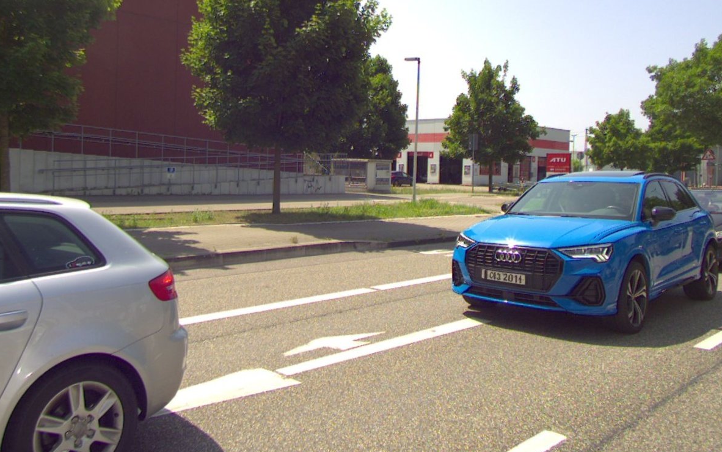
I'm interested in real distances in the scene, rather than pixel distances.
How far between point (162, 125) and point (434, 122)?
45.4 metres

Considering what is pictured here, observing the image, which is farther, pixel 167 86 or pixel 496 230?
pixel 167 86

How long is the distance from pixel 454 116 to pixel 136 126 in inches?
870

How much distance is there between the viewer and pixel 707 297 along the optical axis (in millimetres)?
8438

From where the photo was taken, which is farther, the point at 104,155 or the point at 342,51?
the point at 104,155

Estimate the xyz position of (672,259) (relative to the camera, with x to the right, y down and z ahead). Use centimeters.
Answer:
(340, 33, 725)

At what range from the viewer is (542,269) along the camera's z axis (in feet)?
20.8

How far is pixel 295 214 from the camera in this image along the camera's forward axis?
17.3 metres

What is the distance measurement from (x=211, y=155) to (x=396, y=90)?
17.4m

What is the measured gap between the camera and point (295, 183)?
2911 cm

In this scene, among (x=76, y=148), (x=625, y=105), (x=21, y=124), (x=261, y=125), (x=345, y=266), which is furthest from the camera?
(x=625, y=105)

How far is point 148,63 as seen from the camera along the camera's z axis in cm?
2611

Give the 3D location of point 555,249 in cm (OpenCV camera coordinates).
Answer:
(188, 20, 628)

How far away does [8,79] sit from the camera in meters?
10.4

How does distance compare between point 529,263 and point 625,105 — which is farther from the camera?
point 625,105

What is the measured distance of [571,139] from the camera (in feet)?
269

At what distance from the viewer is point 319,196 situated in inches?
1069

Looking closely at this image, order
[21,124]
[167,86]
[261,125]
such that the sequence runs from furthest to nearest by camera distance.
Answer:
[167,86] > [261,125] > [21,124]

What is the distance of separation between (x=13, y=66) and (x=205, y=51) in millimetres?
6765

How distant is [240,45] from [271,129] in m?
2.36

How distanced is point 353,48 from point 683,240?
418 inches

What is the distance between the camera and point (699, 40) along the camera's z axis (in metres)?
39.2

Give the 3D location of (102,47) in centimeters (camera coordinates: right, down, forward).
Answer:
(-1110, -735, 2444)
